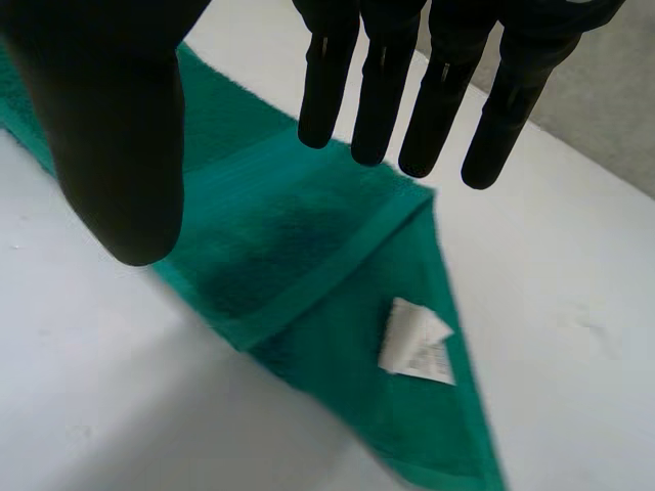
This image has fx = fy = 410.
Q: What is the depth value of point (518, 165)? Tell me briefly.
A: It's 17.5 inches away.
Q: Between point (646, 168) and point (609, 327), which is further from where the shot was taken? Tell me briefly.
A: That would be point (646, 168).
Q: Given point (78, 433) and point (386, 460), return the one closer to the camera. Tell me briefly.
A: Point (78, 433) is closer.
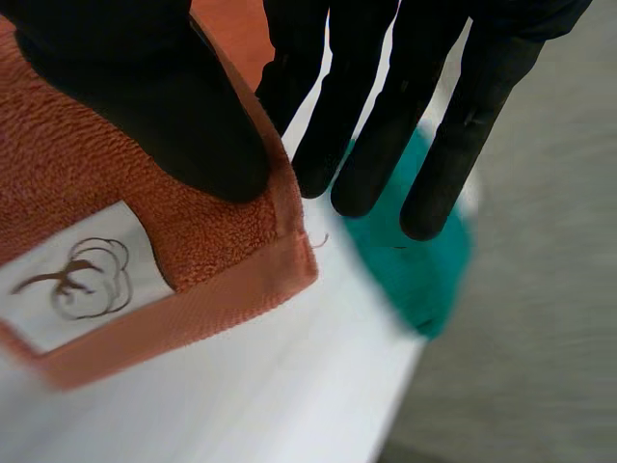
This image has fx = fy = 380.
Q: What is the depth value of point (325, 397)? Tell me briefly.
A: It's 11.1 inches away.
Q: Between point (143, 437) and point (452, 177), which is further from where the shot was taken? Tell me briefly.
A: That would be point (143, 437).
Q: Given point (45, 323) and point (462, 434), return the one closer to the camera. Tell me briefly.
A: Point (45, 323) is closer.
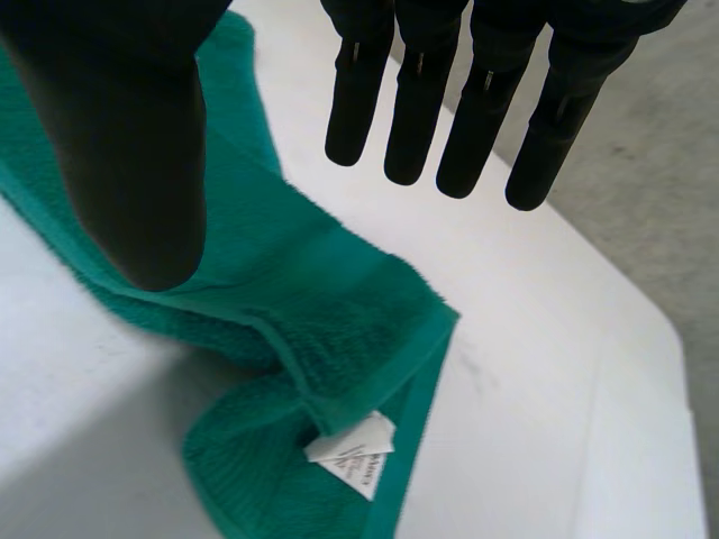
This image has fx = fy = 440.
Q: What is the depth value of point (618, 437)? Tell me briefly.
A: It's 14.4 inches away.
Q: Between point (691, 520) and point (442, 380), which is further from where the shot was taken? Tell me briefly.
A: That would be point (691, 520).
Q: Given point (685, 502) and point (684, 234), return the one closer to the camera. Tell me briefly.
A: Point (685, 502) is closer.
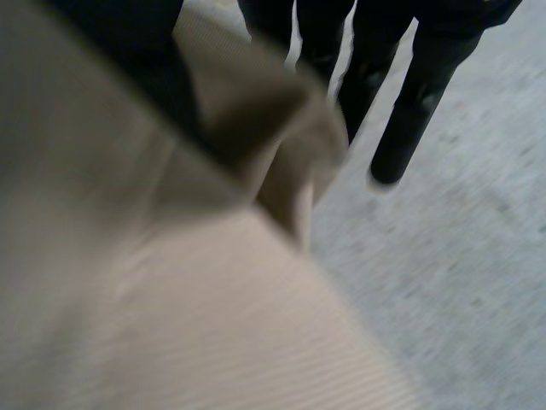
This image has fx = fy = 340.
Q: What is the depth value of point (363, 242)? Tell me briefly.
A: It's 19.7 inches away.
